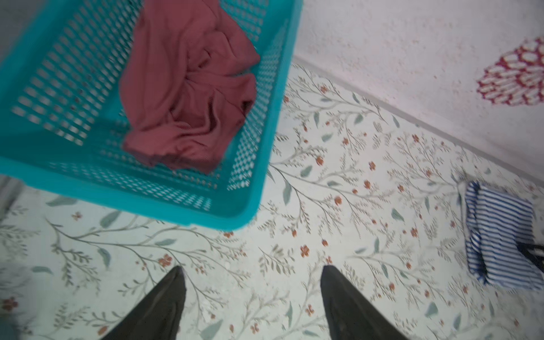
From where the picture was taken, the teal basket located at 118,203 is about 17.2 cm away.
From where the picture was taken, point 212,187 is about 28.9 cm away.
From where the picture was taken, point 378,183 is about 36.4 cm away.
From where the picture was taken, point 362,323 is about 6.1 cm away.
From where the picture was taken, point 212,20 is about 29.7 cm away.
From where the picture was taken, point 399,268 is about 33.4 cm away.
